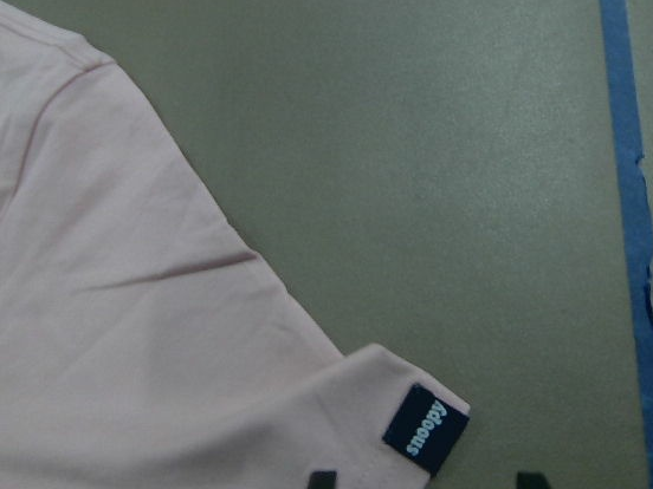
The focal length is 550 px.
Query: Can you estimate how wide the small black sleeve tag located at x=427, y=426 actually is in centimetres? Return JSON.
Result: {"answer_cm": 2.0}
